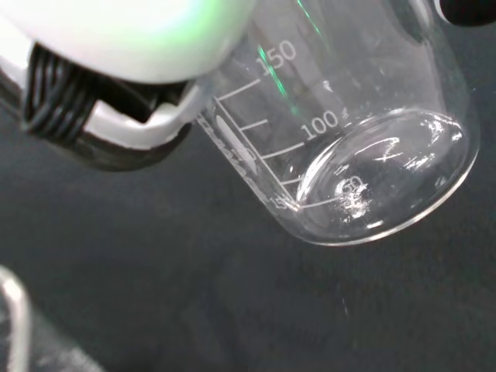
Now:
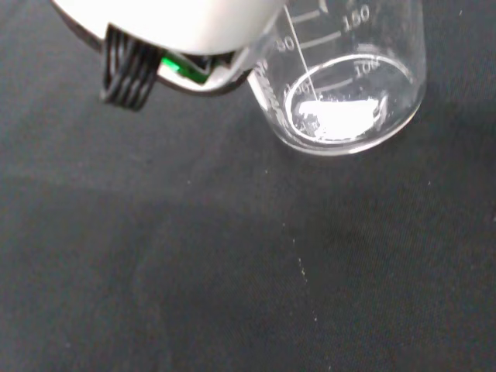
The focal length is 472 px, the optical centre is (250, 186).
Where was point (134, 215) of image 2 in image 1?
[206, 242]
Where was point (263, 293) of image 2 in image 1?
[315, 318]
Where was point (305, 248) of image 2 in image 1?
[348, 288]
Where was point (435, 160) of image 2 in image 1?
[447, 238]
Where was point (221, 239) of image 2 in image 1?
[280, 272]
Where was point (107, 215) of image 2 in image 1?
[181, 239]
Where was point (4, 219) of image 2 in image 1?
[86, 228]
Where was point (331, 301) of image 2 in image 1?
[368, 330]
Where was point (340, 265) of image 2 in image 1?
[375, 305]
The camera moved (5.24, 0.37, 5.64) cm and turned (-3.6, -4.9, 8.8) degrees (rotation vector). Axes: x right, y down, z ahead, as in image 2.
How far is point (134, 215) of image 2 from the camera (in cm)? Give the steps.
Same point in image 1: (206, 242)
Lens distortion: small
With the camera's turn undone = (206, 242) rotated by (3.6, 4.9, -8.8) degrees = (253, 215)
Disparity in x = 253 − 134 = 119 px
Pixels from centre = 253 − 250 = 3 px
Depth = (focal length × move right − pixels from centre × move ahead) / disparity = (472 × 5.24 − 3 × 5.64) / 119 = (2473.28 − 16.92) / 119 = 2456.36 / 119 = 20.6 cm
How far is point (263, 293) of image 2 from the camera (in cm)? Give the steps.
Same point in image 1: (315, 318)
Lens distortion: small
With the camera's turn undone = (315, 318) rotated by (3.6, 4.9, -8.8) degrees = (373, 274)
Disparity in x = 373 − 263 = 110 px
Pixels from centre = 373 − 250 = 123 px
Depth = (focal length × move right − pixels from centre × move ahead) / disparity = (472 × 5.24 − 123 × 5.64) / 110 = (2473.28 − 693.72) / 110 = 1779.56 / 110 = 16.2 cm
